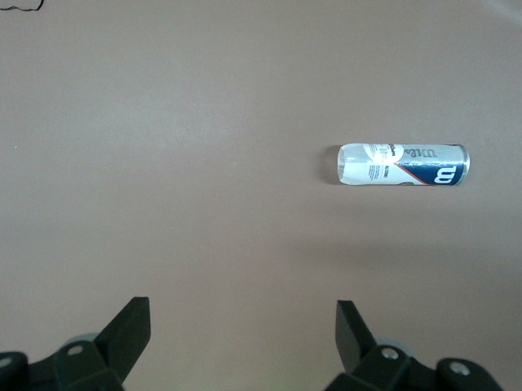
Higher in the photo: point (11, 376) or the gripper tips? In the photo, the gripper tips appear higher than point (11, 376).
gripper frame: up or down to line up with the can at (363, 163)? Go up.
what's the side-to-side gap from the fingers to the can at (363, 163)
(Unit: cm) Probably 18 cm to the right.
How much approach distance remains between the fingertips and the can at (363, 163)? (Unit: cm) Roughly 39 cm ahead of the tips.
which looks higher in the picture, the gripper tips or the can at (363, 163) The can at (363, 163) is higher in the picture.
